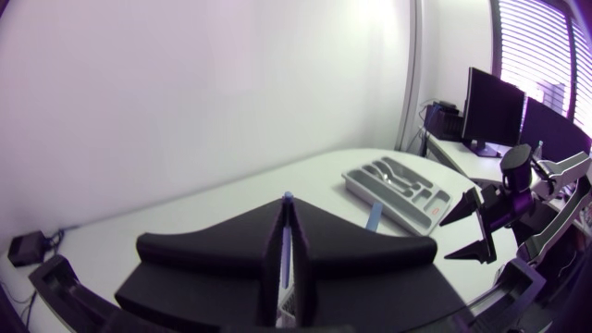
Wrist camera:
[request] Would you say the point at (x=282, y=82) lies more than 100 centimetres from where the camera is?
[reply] No
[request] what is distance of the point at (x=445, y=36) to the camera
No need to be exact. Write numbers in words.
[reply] One hundred forty-five centimetres
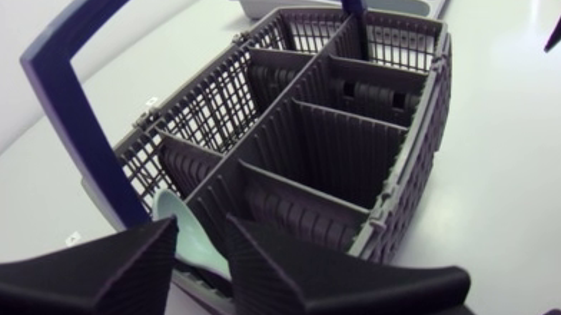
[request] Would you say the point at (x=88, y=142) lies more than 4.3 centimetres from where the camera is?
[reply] Yes
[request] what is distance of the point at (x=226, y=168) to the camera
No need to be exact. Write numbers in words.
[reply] Fifteen centimetres
